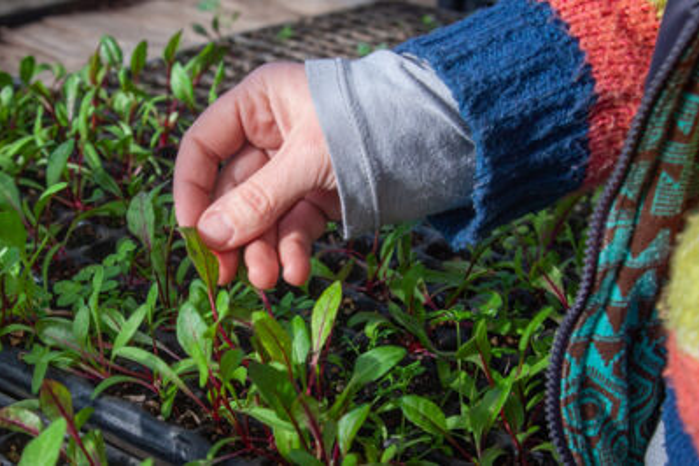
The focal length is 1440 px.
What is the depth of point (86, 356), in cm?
64.1
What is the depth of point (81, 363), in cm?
64.6
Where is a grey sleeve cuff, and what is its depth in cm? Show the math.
Position in the image: (391, 139)
Edge pixels: (349, 60), (430, 214)
Apparent size = sqrt((430 - 349)^2 + (214 - 60)^2) = 174 px
Real size: about 7.5 cm
Distance from the camera = focal length * real size / apparent size = 1440 * 7.5 / 174 = 62.1 cm
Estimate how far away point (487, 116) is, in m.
0.604
